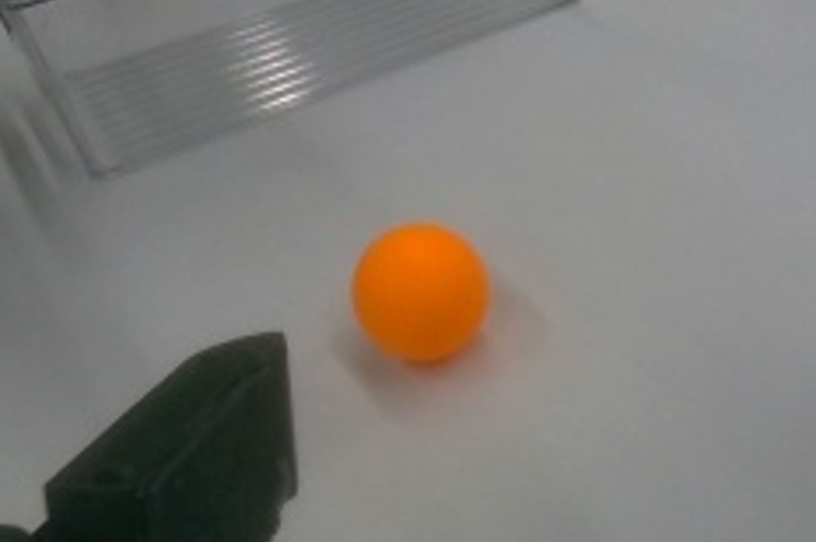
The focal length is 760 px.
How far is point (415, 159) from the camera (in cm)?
30.8
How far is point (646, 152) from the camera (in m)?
0.306
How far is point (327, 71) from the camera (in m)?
0.345
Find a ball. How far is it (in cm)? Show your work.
Pixel: (418, 288)
Edges: (420, 225), (420, 365)
Size in the image = 365 - 225 = 140 px
True size ≈ 4.0 cm
Depth = focal length · true size / size in the image = 760 · 4.0 / 140 = 21.7 cm
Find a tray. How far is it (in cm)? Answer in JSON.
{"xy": [274, 12], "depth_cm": 31.3}
